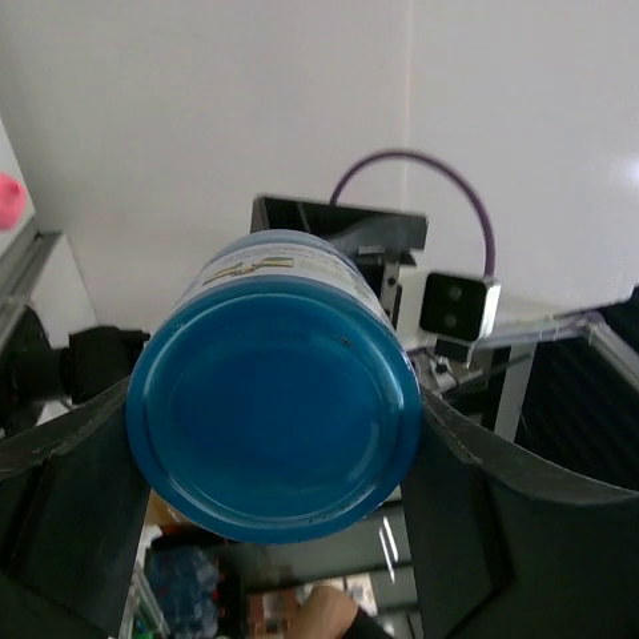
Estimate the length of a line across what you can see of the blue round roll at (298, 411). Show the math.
Real span: about 6.1 cm
Edge pixels: (171, 314), (394, 485)
Span in the image = sqrt((394 - 171)^2 + (485 - 314)^2) = 281 px
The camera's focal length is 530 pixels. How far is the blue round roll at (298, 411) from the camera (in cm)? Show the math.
Distance from the camera = focal length * real span / span in the image = 530 * 6.1 / 281 = 11.5 cm
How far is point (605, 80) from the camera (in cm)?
78.5
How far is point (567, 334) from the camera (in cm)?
105.9
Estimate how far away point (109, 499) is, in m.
0.10
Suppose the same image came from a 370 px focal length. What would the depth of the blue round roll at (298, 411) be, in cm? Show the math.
Distance from the camera = focal length * real span / span in the image = 370 * 6.1 / 281 = 8.0 cm
